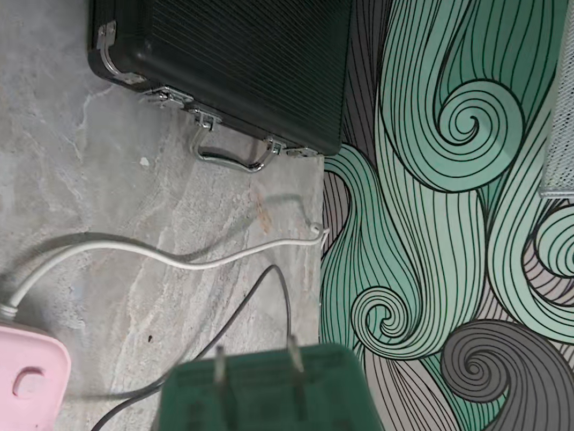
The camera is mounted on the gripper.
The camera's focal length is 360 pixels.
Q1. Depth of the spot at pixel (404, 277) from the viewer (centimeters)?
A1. 57.4 cm

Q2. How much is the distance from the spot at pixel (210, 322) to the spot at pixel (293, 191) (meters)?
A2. 0.204 m

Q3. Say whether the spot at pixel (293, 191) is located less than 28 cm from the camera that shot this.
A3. no

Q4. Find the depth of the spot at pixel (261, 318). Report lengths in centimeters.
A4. 45.4 cm

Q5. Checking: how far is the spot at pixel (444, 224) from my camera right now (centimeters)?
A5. 53.8 cm

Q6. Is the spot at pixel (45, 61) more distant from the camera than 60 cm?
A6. no

